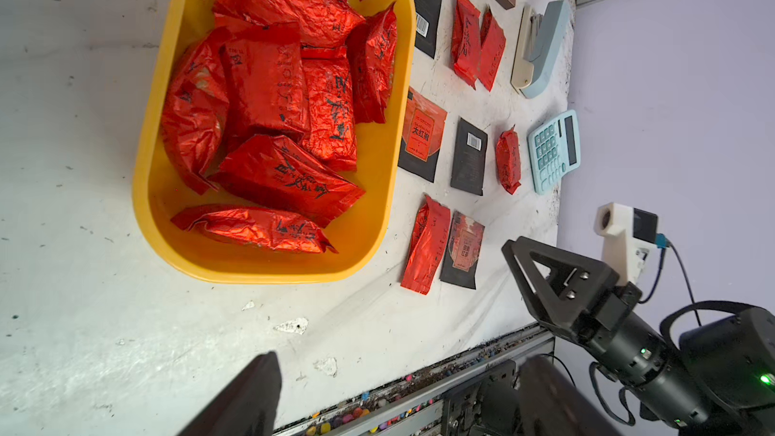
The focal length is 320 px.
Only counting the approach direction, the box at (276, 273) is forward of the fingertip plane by 95mm.
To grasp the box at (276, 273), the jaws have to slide left.
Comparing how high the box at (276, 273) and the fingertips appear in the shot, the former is higher.
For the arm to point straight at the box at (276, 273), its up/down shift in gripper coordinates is 45mm down.
